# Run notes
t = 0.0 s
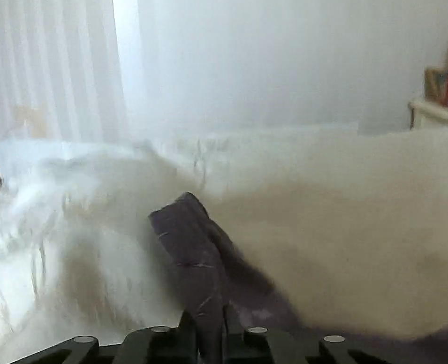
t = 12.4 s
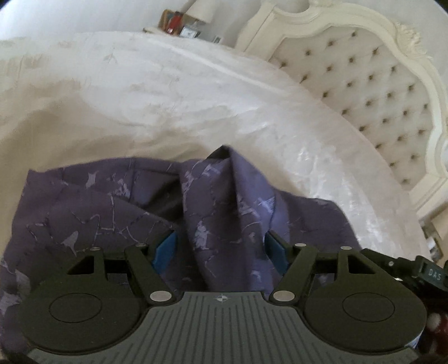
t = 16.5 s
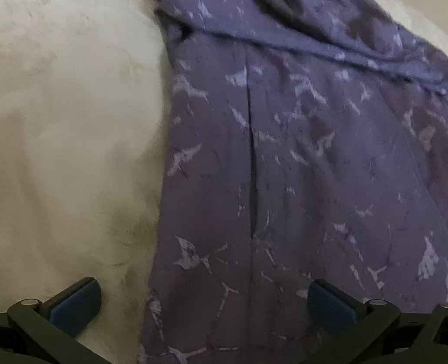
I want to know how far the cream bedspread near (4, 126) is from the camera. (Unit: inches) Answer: 7.6
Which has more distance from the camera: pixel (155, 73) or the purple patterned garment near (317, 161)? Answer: pixel (155, 73)
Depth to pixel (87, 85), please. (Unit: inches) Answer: 9.0
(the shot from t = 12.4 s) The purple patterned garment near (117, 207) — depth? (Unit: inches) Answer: 5.4
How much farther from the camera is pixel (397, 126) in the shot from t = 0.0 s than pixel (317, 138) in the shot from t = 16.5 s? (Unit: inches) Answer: 44.5
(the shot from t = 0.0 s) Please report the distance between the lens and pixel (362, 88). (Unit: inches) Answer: 49.2
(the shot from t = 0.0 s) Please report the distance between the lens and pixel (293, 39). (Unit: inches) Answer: 43.5
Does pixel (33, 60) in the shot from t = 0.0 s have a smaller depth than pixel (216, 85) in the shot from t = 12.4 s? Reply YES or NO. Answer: NO.
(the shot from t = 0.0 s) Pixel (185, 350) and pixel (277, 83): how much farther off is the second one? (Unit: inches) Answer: 41.3
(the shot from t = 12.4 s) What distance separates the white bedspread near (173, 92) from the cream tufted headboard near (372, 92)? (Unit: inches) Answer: 46.6
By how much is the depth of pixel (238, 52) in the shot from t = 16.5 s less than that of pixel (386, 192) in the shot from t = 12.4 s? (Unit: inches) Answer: 16.1
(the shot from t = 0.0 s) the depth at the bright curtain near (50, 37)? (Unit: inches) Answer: 39.8
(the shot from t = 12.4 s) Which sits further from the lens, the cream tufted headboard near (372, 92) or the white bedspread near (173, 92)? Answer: cream tufted headboard
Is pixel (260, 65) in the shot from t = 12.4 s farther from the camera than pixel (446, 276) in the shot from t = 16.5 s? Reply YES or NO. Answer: YES.
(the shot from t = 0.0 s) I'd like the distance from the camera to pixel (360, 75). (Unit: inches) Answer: 48.3
